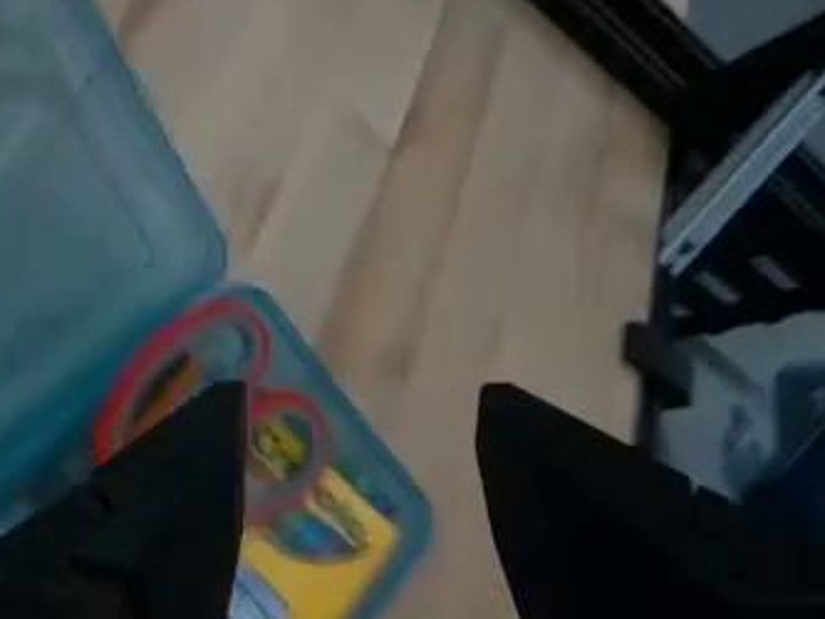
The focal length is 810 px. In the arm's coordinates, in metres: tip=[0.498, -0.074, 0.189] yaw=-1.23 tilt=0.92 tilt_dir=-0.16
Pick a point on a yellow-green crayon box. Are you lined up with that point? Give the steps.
Yellow-green crayon box: at (305, 548)
Where the gripper would land if it went straight down: (16, 552)
Error right in the picture ≈ 0.084 m
Error up in the picture ≈ 0.003 m
Picture right, in the arm's axes = (cos(yaw), sin(yaw)) = (cos(-1.23), sin(-1.23)) = (0.334, -0.942)
Picture up, in the arm's axes = (-sin(yaw), cos(yaw)) = (0.942, 0.334)
Move = error right * picture right + error up * picture up = 0.084 * (0.334, -0.942) + 0.003 * (0.942, 0.334) = (0.031, -0.078) m
Target = tip + move = (0.498, -0.074) + (0.031, -0.078) = (0.529, -0.152) m
Distance to move = sqrt(0.031^2 + (-0.078)^2) = 0.084 m
Lined up (within 0.02 m)? 0.084 >= 0.02, so no
